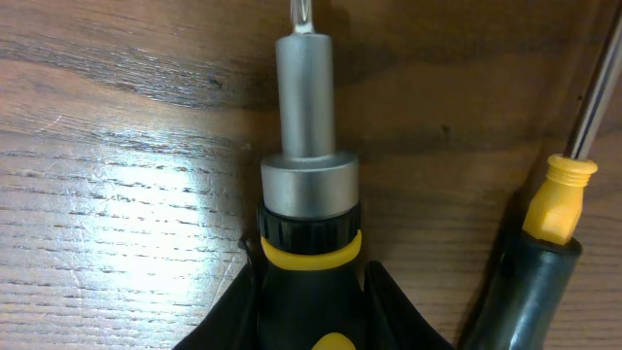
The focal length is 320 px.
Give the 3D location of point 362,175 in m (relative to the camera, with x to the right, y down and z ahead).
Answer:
(0.015, 0.001, 0.090)

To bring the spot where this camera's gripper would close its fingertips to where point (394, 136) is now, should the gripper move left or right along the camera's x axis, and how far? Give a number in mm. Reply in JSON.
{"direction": "right", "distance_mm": 24}

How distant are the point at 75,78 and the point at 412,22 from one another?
0.082 metres

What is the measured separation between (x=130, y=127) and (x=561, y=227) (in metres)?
0.118

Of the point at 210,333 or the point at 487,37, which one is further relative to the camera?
the point at 487,37

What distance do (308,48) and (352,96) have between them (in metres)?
0.022

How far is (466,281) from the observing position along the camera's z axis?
0.108 m

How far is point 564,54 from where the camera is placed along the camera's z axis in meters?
0.083

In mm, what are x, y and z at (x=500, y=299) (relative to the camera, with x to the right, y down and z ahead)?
(60, 40, 98)

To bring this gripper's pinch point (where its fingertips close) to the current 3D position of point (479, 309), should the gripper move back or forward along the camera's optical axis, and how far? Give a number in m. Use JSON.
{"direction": "forward", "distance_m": 0.019}

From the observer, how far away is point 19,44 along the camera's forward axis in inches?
2.76

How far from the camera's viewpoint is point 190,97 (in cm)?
7.8

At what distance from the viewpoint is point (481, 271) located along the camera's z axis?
107 mm

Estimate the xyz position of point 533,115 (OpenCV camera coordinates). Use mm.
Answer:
(64, -17, 88)

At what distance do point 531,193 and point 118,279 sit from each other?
130 mm

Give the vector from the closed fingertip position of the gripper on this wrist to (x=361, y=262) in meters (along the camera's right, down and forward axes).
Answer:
(0.017, -0.007, 0.006)

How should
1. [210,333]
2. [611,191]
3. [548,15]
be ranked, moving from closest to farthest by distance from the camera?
1. [210,333]
2. [548,15]
3. [611,191]

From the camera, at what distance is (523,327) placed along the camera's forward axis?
95 millimetres

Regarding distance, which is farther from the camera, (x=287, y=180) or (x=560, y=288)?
(x=560, y=288)

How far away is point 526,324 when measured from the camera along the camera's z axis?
0.309 ft

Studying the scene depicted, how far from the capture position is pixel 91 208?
0.086 m

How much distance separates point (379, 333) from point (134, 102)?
80 millimetres

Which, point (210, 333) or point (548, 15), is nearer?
point (210, 333)

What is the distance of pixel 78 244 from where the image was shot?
89mm

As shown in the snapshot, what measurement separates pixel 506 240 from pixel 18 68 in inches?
5.45

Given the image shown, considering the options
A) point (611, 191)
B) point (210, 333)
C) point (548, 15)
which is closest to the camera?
point (210, 333)

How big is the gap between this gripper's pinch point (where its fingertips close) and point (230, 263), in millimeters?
25
